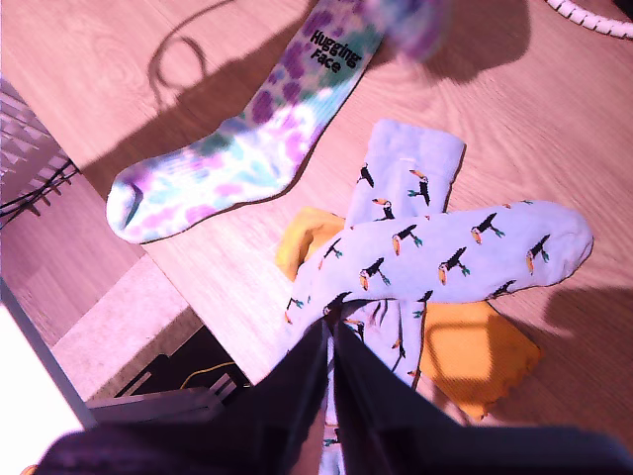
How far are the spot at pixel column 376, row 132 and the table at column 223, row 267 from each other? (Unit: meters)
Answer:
Straight line: 0.181 m.
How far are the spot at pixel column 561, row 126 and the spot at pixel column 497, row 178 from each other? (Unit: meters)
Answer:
Straight line: 0.066 m.
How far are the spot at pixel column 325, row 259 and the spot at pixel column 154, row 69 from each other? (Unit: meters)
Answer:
Straight line: 0.273 m.
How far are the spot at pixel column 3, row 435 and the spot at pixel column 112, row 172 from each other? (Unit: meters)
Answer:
Straight line: 0.240 m.
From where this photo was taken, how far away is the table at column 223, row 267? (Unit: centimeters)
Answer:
The depth is 40.4 cm.
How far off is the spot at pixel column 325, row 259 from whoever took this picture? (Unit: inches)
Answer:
Approximately 13.6 in.
